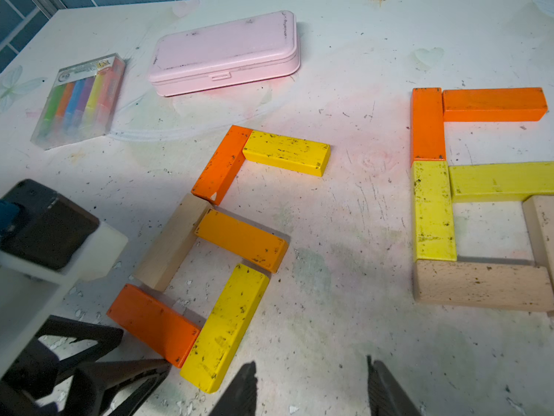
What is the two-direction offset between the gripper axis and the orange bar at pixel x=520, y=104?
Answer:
right: 20.4 centimetres, then up: 8.2 centimetres
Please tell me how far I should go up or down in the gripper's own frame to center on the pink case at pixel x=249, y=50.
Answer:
up: 13.6 centimetres
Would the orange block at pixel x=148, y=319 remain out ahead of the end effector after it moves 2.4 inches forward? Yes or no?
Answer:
yes
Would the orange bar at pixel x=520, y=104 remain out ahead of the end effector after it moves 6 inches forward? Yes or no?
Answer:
yes
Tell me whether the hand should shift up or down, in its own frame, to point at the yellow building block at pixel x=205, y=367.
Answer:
down
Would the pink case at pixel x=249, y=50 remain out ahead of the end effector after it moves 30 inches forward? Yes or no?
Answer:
no
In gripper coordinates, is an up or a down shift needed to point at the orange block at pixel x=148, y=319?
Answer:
down
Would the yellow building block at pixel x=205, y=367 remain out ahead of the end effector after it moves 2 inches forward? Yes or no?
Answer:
yes
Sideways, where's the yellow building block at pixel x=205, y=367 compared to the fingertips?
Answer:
left: 7.8 centimetres
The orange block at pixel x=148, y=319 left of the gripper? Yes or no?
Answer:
yes
